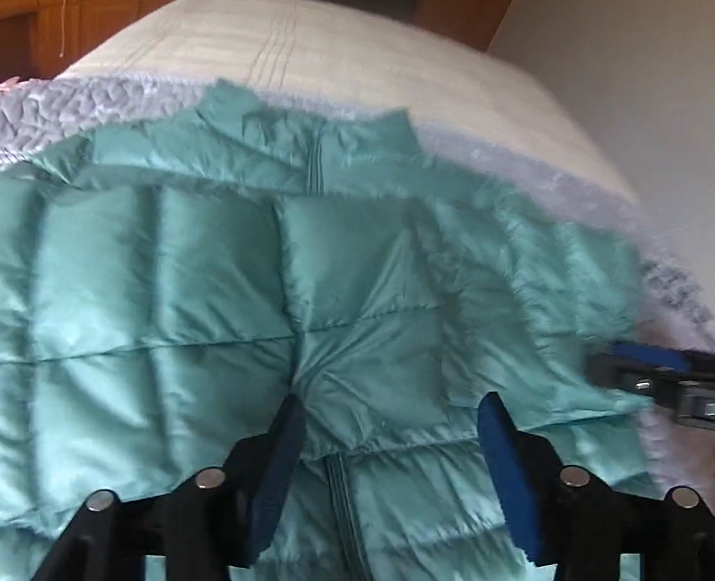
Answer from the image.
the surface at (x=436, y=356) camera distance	193 millimetres
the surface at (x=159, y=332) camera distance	154 millimetres
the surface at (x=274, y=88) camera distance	400 millimetres
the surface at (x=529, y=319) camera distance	223 millimetres
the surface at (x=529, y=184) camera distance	431 millimetres
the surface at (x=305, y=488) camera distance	139 millimetres
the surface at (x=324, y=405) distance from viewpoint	166 millimetres
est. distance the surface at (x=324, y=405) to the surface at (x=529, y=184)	387 millimetres
